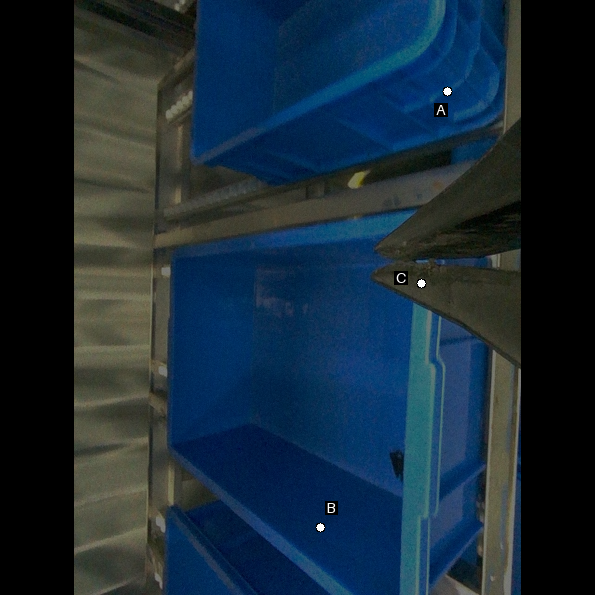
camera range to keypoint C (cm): 7.8
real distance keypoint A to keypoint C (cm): 34.4
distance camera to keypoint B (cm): 41.4
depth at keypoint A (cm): 34.3
